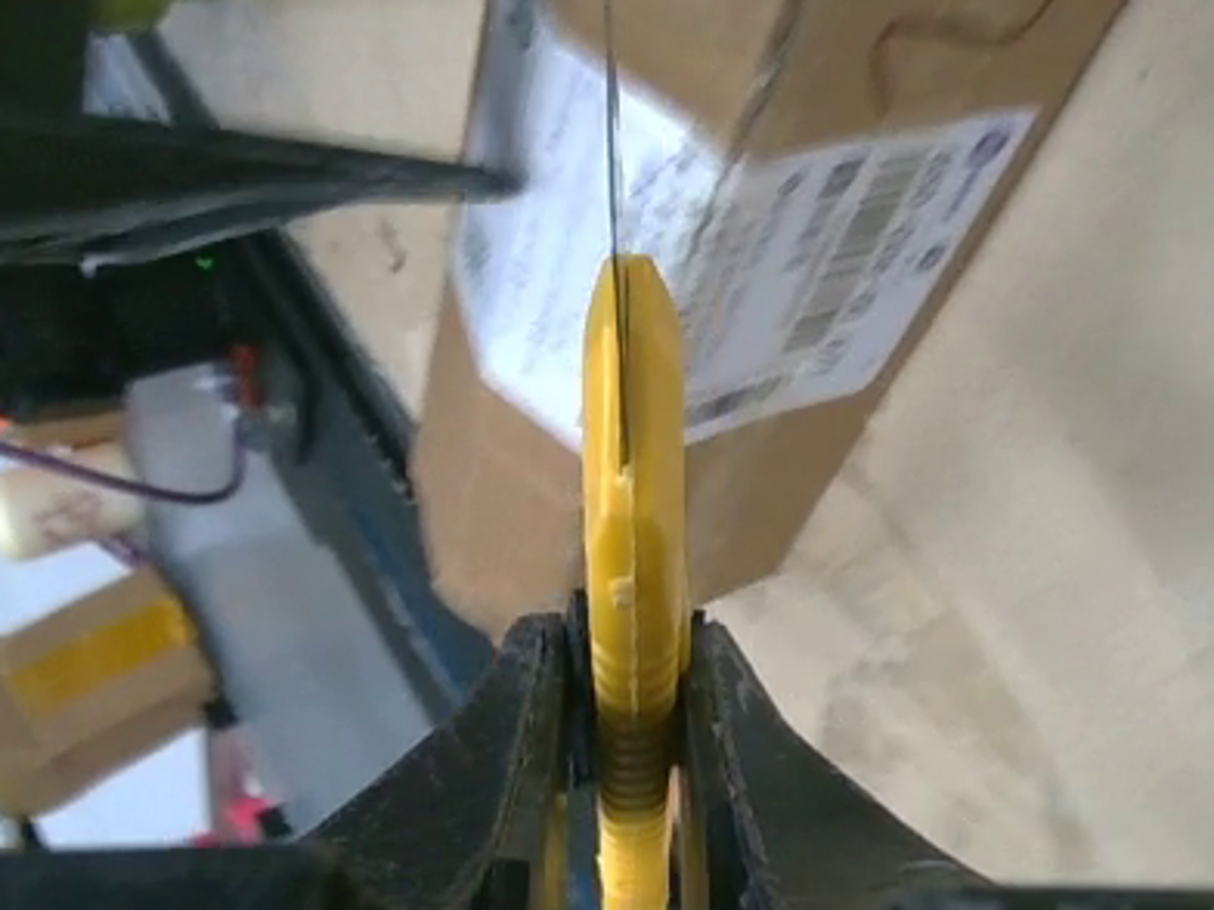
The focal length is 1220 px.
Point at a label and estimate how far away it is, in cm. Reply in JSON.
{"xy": [797, 261], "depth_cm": 20.6}
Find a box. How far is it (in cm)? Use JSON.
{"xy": [48, 707], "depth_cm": 92.4}
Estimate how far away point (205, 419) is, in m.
0.779
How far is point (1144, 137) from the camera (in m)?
0.202
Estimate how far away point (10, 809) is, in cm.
94.9
